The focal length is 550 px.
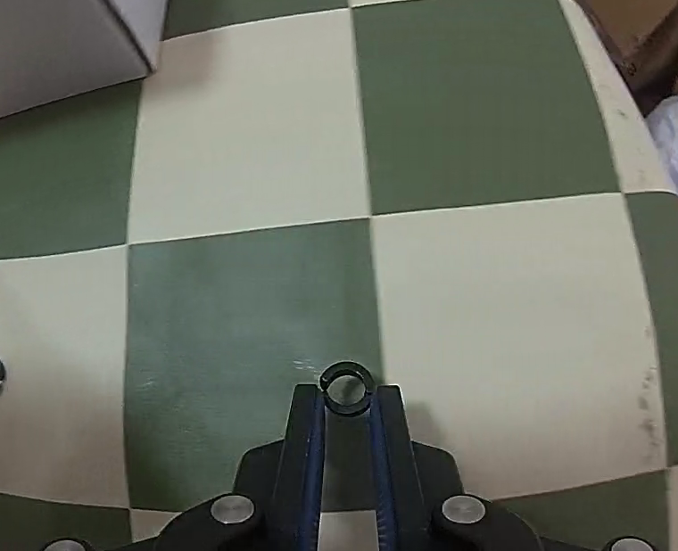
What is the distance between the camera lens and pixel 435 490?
0.283 ft

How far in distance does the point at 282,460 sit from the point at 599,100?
14.5cm

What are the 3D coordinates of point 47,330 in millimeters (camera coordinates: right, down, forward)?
(-96, 18, 162)

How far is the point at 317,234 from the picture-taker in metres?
0.158

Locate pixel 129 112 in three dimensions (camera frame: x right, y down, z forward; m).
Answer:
(-0.075, -0.058, 0.180)

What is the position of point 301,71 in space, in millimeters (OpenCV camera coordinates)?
(-13, -68, 174)

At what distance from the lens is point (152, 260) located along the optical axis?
0.163 m

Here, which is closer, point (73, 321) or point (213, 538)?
point (213, 538)

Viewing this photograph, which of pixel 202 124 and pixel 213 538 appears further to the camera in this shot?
pixel 202 124

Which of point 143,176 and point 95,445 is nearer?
point 95,445

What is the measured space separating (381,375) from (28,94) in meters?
0.167

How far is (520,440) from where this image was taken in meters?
0.136

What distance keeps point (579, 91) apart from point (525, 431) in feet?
0.353

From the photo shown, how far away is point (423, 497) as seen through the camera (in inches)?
3.27

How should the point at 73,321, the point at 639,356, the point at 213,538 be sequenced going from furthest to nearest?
the point at 73,321 → the point at 639,356 → the point at 213,538

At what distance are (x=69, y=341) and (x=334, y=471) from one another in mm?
92

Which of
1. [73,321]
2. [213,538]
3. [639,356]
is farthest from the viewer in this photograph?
[73,321]

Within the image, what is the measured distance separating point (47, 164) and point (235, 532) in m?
0.162

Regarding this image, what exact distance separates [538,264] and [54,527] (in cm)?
16.8

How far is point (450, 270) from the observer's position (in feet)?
0.494

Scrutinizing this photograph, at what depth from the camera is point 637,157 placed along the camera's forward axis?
0.151 m

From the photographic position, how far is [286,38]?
0.179m

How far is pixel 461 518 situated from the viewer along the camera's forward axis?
0.073 meters
